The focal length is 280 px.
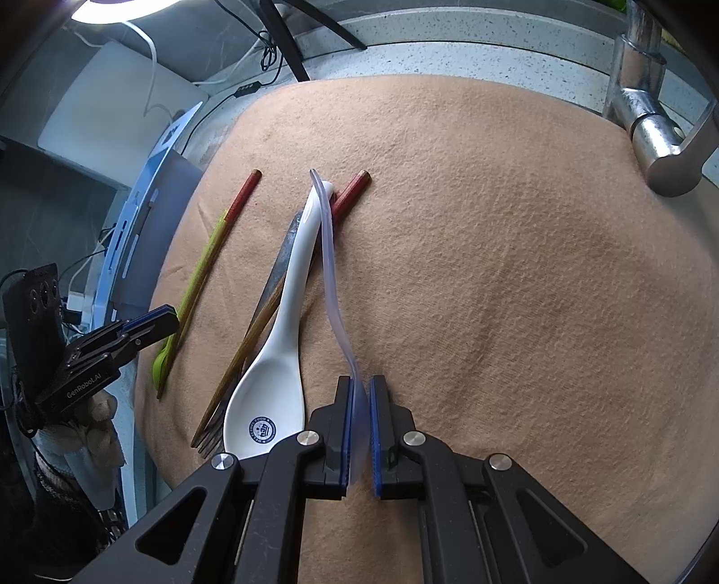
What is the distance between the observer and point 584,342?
8.5cm

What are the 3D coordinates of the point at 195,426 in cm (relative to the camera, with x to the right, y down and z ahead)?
(-12.8, 8.8, 17.5)

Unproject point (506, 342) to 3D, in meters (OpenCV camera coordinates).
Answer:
(0.058, 0.012, 0.100)

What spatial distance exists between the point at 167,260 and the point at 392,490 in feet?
0.949

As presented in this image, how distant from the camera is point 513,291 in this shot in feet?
0.335

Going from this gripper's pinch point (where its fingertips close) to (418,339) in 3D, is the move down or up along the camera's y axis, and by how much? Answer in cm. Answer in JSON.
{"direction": "up", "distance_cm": 2.5}

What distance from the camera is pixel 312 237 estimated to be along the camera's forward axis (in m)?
0.140

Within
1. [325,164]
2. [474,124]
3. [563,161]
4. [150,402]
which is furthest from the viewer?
[150,402]

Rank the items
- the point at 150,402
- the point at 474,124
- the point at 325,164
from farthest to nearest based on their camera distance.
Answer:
the point at 150,402
the point at 325,164
the point at 474,124

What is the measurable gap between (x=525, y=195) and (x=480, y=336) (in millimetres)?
70

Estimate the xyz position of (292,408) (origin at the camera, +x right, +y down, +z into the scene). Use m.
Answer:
(-0.035, 0.050, 0.134)

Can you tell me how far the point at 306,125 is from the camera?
0.590 ft

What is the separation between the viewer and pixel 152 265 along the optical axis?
250 millimetres

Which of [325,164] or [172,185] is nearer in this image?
[325,164]

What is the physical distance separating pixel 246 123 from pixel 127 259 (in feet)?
0.636

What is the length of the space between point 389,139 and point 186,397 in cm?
23.7

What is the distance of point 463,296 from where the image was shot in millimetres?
111

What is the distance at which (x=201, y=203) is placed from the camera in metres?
0.221

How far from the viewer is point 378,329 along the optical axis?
12.6 cm

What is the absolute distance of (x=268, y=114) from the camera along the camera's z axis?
0.674 ft

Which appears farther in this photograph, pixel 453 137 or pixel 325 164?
pixel 325 164

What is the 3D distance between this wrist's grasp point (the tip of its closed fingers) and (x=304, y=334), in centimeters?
4.2

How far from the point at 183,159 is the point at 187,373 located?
0.774 feet

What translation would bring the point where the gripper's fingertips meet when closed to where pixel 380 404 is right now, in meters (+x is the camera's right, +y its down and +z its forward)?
(0.006, -0.004, -0.034)

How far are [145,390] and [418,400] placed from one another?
0.935 feet

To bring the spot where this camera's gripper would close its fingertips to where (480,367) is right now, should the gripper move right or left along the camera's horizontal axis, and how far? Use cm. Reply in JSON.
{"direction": "right", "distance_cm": 4.7}

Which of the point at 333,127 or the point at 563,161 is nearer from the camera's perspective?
the point at 563,161
